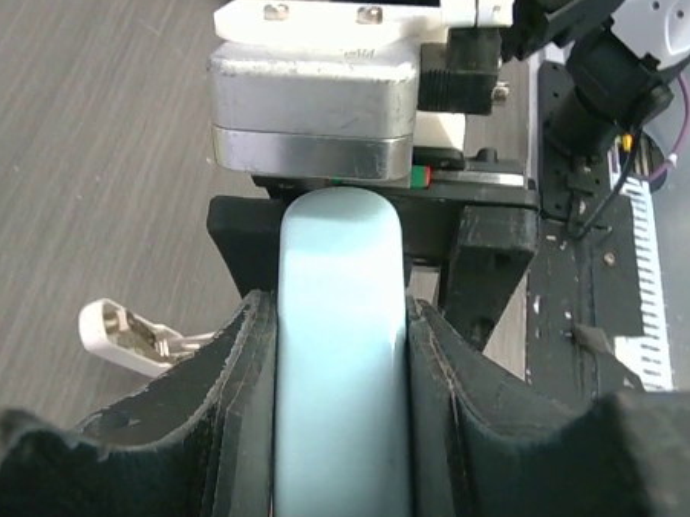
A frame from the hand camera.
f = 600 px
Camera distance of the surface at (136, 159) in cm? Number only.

50.6

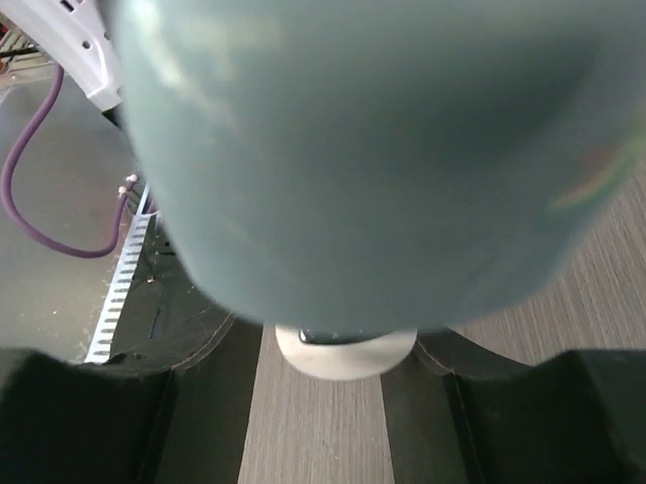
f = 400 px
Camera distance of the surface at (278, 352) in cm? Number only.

34.8

